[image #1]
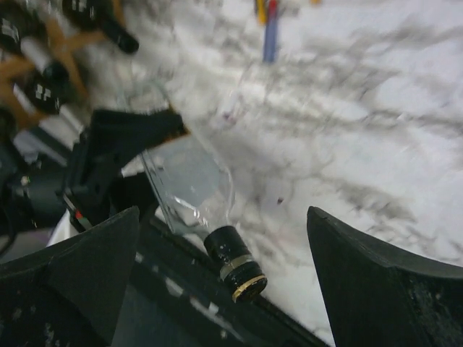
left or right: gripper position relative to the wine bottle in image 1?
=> right
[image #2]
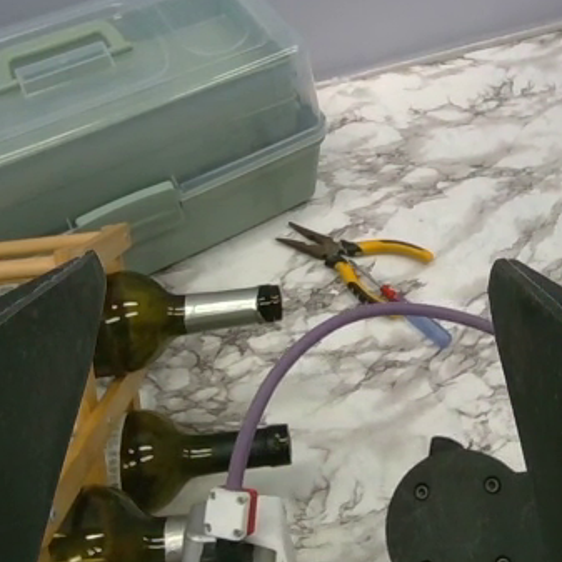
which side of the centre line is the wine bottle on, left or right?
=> left
